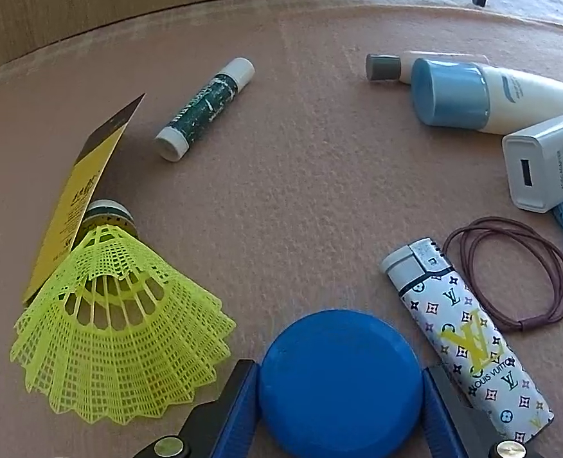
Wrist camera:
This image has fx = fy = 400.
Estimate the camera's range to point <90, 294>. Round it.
around 13 centimeters

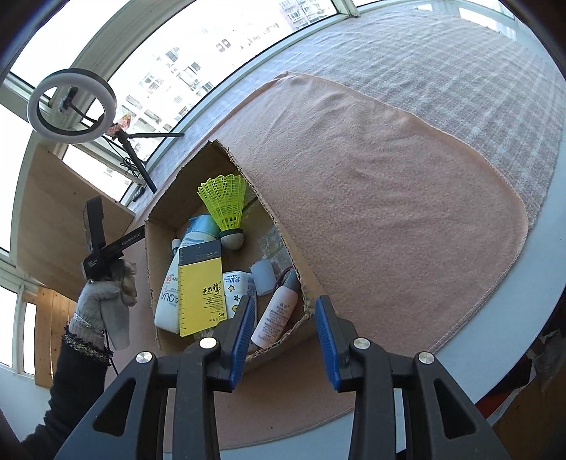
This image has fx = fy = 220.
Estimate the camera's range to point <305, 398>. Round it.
around 16 centimeters

